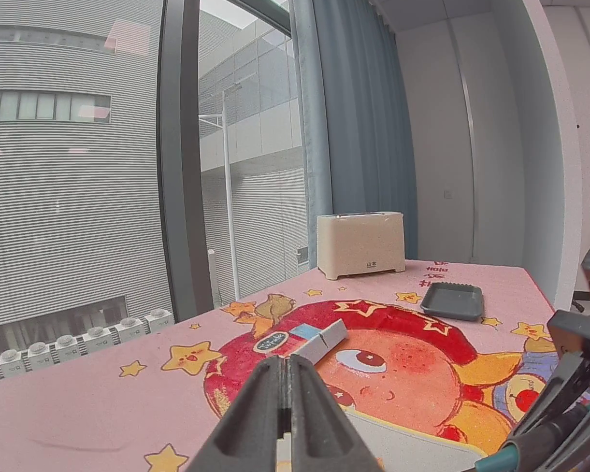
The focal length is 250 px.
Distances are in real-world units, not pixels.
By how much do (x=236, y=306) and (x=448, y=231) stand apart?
2622 mm

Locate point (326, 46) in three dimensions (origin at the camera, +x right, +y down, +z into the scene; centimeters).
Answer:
(16.8, -90.8, 103.3)

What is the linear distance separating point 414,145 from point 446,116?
1.515 ft

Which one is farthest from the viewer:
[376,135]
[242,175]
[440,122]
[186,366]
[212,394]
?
[440,122]

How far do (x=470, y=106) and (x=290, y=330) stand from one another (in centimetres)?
289.1

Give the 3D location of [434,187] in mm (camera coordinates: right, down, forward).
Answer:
(1474, -501, 2469)

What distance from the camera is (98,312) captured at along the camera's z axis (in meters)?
0.62

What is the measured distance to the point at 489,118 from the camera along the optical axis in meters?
2.02

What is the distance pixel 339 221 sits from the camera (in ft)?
2.06

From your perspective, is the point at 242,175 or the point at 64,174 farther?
the point at 242,175

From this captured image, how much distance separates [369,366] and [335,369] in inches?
1.69

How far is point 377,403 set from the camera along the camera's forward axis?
0.22 meters

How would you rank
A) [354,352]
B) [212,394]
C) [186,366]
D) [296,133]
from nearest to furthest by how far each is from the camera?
[212,394] → [186,366] → [354,352] → [296,133]

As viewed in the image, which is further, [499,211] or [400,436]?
[499,211]

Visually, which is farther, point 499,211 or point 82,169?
point 499,211

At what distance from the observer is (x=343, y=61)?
3.499 feet

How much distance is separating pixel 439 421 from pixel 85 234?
86.0cm

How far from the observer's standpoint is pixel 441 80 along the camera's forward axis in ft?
7.25

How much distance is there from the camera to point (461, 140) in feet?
7.32

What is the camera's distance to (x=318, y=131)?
1033 mm

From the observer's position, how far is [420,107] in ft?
7.85

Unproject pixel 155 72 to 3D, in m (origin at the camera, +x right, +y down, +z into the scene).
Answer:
(-0.478, -0.576, 0.703)

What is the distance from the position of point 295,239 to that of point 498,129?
7.836 feet
